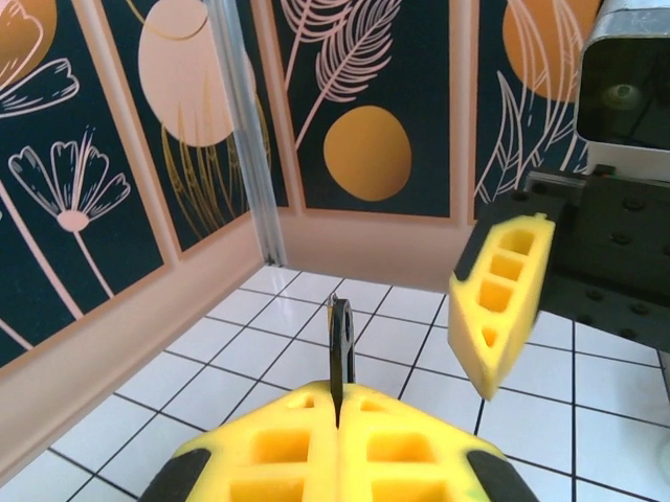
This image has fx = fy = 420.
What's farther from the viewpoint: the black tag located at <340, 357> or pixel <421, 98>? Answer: Pixel <421, 98>.
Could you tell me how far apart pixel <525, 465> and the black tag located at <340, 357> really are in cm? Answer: 45.4 centimetres.
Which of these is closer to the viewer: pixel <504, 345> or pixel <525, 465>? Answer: Pixel <504, 345>.
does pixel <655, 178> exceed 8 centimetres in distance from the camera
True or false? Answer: True.
